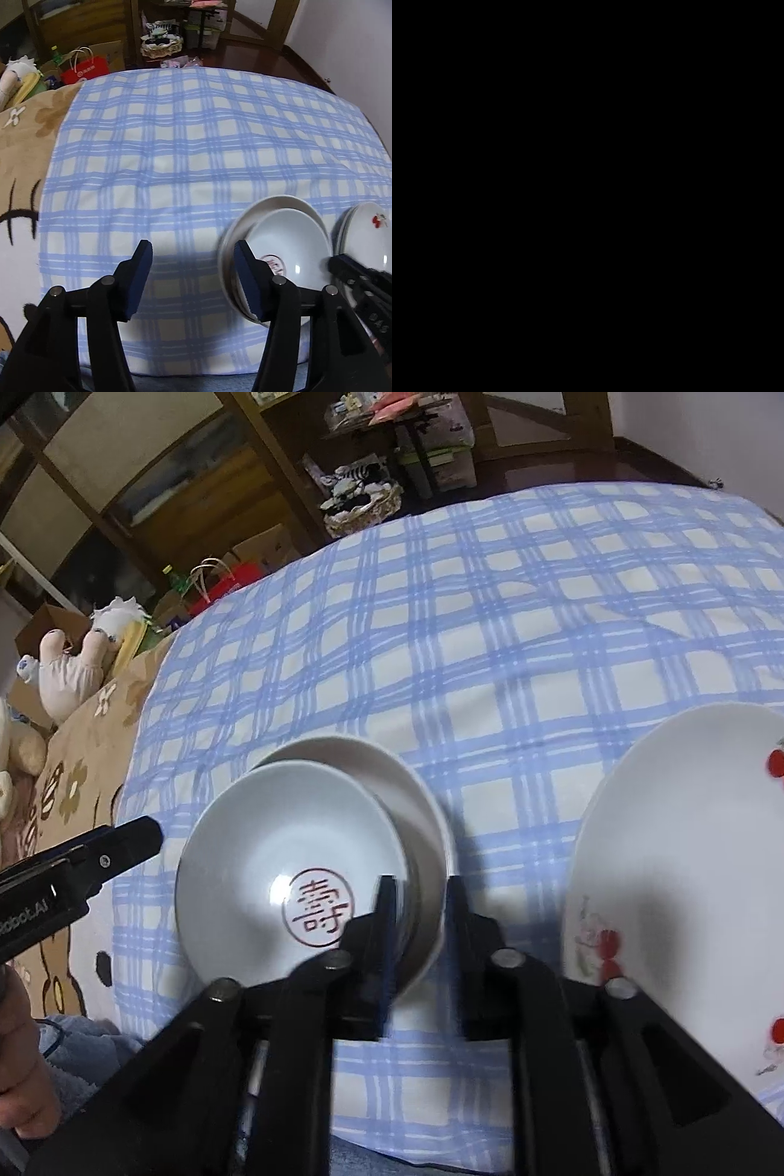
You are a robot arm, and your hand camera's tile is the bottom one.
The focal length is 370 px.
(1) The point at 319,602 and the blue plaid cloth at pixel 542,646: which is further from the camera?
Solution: The point at 319,602, I'd say.
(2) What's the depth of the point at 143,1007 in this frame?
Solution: Somewhere near 0.231 m.
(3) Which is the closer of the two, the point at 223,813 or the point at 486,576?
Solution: The point at 223,813 is nearer the lens.
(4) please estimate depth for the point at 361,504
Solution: About 0.944 m from the camera.
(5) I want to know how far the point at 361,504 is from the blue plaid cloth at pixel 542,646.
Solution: That's roughly 1.123 m.
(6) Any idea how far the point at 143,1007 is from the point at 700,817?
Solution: About 0.425 m.
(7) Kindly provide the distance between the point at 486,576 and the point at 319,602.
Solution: Just about 0.155 m.
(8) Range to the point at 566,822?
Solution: Around 0.171 m.
